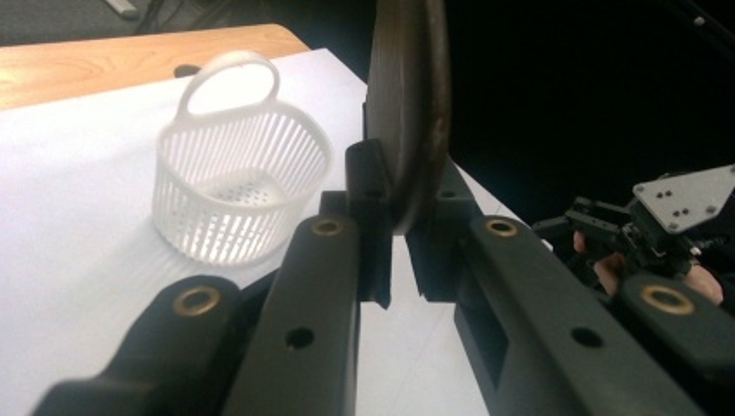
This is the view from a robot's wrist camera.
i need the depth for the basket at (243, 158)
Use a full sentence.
The estimated depth of the basket at (243, 158) from the camera is 359 millimetres.

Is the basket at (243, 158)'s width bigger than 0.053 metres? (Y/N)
Y

